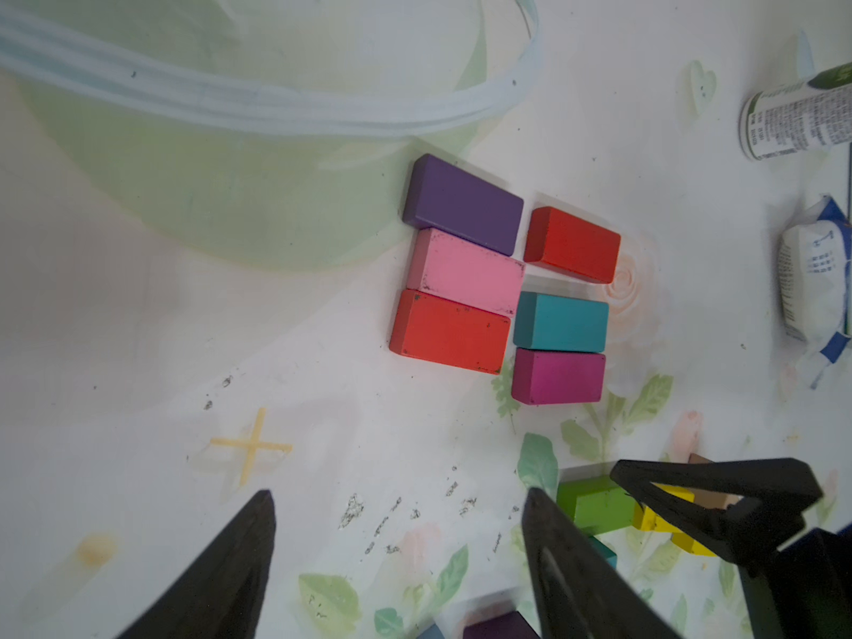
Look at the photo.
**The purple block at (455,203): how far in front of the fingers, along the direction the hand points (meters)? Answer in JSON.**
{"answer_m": 0.114}

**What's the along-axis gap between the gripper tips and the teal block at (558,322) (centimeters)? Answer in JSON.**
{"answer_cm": 11.7}

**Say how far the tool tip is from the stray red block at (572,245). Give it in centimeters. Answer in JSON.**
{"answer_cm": 17.0}

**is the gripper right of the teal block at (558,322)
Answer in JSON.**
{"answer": false}

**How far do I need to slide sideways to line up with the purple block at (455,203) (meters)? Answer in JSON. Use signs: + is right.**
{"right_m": 0.025}

